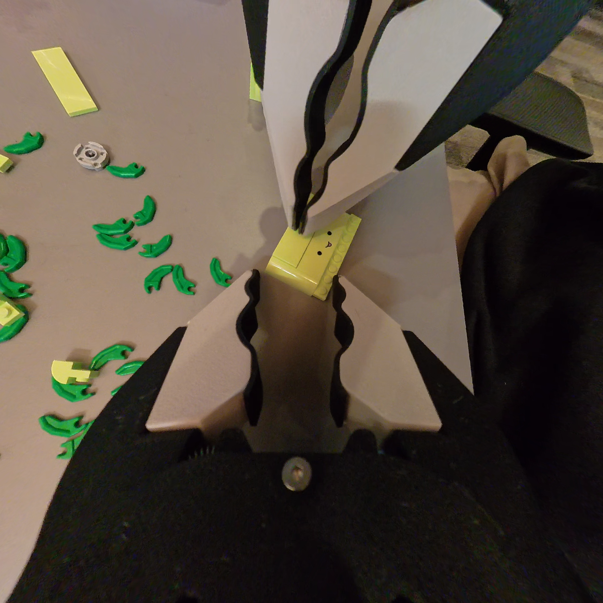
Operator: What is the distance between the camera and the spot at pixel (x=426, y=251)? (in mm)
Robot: 185 mm
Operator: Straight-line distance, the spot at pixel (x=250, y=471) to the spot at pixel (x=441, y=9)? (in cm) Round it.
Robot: 12 cm
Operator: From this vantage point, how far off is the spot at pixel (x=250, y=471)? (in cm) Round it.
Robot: 5 cm
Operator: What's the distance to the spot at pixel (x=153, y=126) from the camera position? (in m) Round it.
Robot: 0.16 m
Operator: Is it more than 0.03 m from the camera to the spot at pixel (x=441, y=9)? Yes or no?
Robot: yes
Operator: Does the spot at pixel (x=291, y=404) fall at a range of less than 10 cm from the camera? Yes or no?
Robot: no
